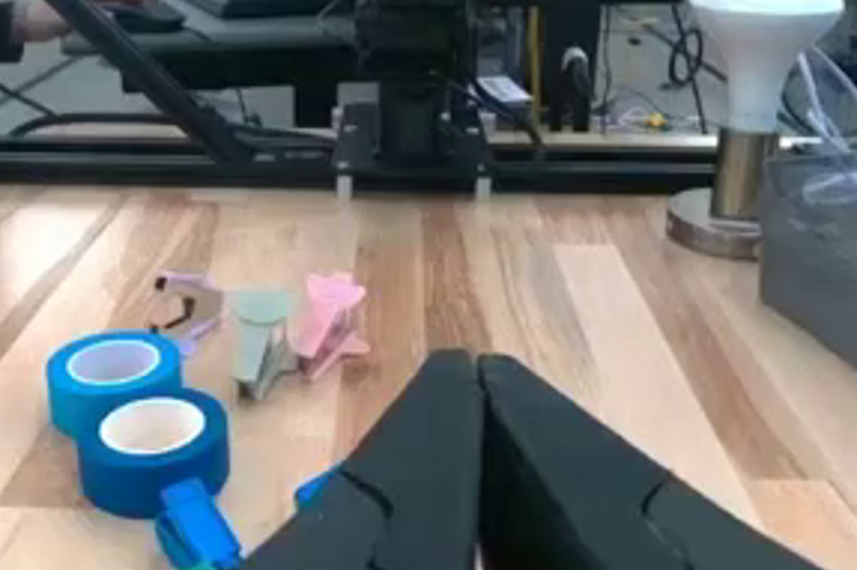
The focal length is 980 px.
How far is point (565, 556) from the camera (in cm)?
7.0
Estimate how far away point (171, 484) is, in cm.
38.3
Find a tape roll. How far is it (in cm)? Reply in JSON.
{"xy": [114, 368], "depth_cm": 46.3}
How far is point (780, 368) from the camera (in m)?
0.507
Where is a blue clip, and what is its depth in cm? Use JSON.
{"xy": [192, 529], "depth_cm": 35.0}
